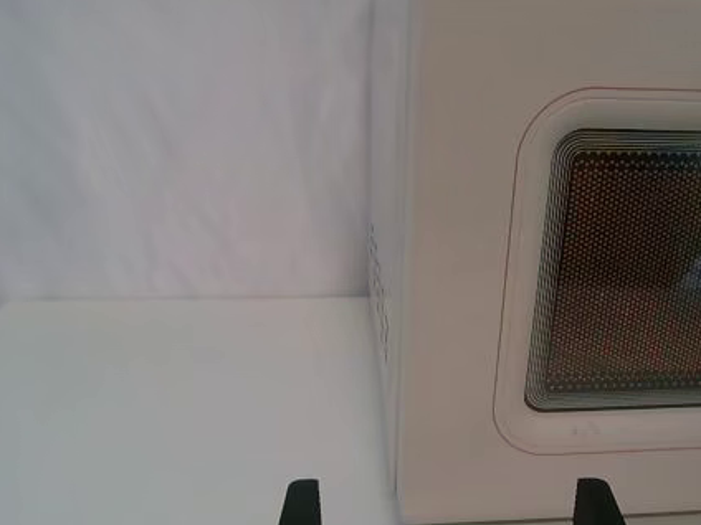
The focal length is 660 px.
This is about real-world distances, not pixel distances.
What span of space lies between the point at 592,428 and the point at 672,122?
13.7cm

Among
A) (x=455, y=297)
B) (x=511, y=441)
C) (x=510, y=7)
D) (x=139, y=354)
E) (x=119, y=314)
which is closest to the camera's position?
(x=510, y=7)

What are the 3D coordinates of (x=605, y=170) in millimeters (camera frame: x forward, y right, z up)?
(241, 97, 35)

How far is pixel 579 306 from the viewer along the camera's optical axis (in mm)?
264

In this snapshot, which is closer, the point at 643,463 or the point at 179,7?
the point at 643,463

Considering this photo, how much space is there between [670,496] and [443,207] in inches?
7.41

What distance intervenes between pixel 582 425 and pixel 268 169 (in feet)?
1.136

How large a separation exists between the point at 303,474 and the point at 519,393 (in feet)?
0.476

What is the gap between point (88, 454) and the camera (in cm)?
38.6

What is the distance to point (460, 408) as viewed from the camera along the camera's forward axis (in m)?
0.275

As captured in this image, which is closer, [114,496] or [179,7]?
[114,496]

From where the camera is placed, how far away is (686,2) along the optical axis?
0.697ft

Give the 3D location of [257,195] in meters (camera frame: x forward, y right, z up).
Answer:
(0.554, -0.076, 0.055)

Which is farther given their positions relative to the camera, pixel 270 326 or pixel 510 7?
pixel 270 326

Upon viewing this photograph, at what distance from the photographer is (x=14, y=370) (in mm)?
477

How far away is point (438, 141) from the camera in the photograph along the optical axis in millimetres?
231

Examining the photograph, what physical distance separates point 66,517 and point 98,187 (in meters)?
0.292

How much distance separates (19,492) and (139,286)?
25.0 centimetres

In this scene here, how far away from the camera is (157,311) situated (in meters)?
0.564

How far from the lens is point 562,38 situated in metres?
0.217

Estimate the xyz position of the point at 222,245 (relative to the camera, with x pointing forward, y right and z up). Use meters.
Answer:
(0.571, -0.108, 0.015)

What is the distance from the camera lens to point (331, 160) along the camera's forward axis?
1.778 ft

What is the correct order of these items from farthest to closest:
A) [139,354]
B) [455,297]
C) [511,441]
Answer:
[139,354] → [511,441] → [455,297]
